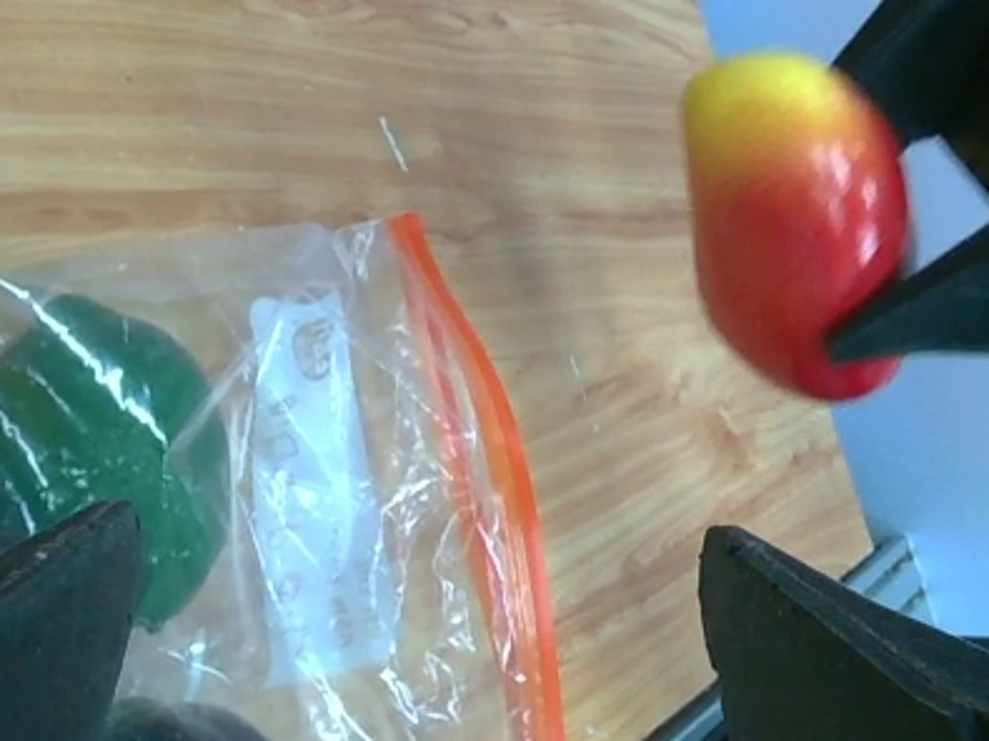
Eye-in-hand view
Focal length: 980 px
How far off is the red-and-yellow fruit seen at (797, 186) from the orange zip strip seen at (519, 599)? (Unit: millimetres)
223 millimetres
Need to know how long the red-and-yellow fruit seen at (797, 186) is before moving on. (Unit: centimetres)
10.0 centimetres
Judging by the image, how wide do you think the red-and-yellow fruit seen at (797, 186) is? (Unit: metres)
0.057 metres
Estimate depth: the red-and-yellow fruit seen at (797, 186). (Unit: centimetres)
25.9 centimetres
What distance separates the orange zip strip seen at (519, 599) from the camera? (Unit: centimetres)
42.3 centimetres
